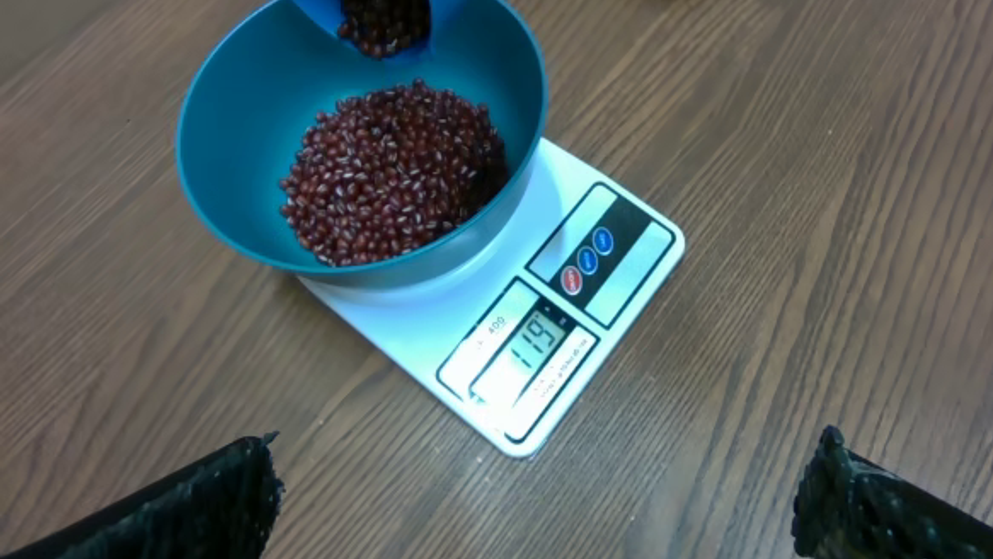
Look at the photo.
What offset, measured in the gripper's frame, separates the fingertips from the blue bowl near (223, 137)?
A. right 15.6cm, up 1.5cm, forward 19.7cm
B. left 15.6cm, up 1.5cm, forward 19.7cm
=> B. left 15.6cm, up 1.5cm, forward 19.7cm
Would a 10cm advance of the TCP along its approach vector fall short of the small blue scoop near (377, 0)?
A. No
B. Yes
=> B. Yes
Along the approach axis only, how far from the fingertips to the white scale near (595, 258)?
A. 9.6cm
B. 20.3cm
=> B. 20.3cm
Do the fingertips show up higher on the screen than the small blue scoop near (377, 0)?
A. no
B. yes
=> A. no
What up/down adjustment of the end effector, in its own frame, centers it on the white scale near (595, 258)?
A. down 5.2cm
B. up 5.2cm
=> A. down 5.2cm
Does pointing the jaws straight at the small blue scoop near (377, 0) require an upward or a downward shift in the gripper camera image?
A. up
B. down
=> A. up
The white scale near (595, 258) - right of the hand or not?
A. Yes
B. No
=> A. Yes
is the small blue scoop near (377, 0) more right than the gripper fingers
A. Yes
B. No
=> B. No
